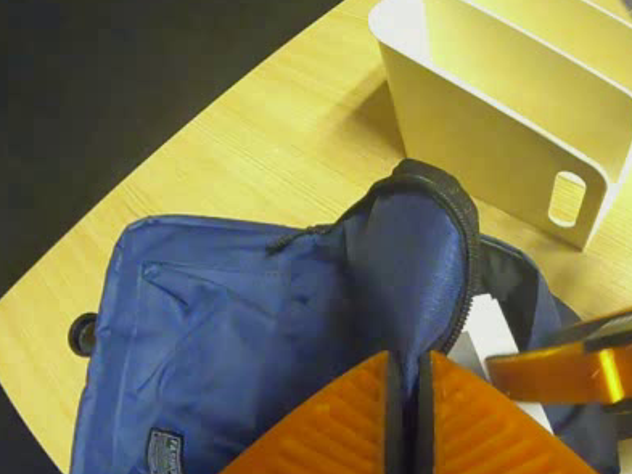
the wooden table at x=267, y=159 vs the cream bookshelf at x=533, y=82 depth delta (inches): 6.7
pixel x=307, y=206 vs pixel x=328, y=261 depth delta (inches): 5.3
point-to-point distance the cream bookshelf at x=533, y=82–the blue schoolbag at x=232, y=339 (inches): 14.1
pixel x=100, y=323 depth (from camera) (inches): 15.6
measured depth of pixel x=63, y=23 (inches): 15.4
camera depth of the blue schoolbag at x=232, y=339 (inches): 15.3
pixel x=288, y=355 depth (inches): 14.9
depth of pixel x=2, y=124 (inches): 16.5
